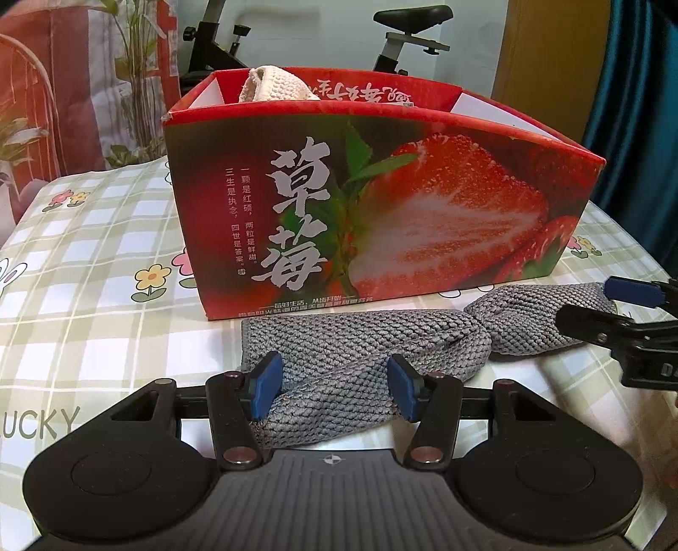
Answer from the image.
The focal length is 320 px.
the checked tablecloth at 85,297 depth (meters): 0.194
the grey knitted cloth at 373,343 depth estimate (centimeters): 16.1
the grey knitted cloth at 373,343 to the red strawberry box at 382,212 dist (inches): 2.7
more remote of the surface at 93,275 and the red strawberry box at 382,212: surface at 93,275
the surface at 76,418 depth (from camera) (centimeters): 12.9
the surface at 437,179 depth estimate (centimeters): 15.7
